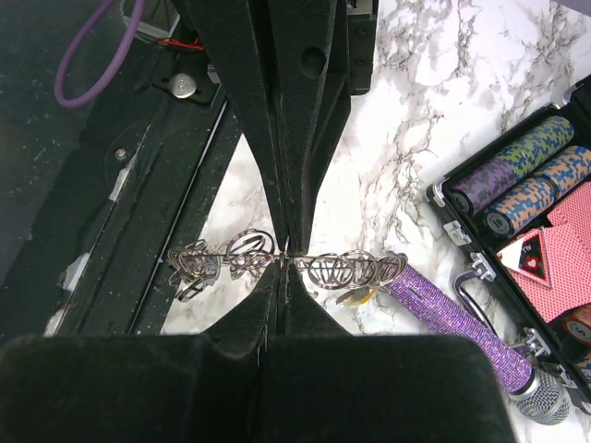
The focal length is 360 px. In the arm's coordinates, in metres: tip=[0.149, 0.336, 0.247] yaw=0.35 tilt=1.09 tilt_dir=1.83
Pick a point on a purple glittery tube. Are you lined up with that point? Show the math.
Purple glittery tube: at (428, 304)
Spot straight below the gripper: (254, 290)
Error right in the image ≈ 0.172 m
Error up in the image ≈ -0.016 m
Image right, in the arm's axes = (cos(yaw), sin(yaw)) = (cos(0.35), sin(0.35)) = (0.939, 0.343)
Image up, in the arm's axes = (-sin(yaw), cos(yaw)) = (-0.343, 0.939)
Move = error right * image right + error up * image up = 0.172 * (0.939, 0.343) + (-0.016) * (-0.343, 0.939) = (0.167, 0.044) m
Goal = tip + move = (0.149, 0.336) + (0.167, 0.044) = (0.316, 0.380) m
Length of the move = sqrt(0.167^2 + 0.044^2) = 0.173 m
Lined up (within 0.02 m)? 0.173 >= 0.02, so no
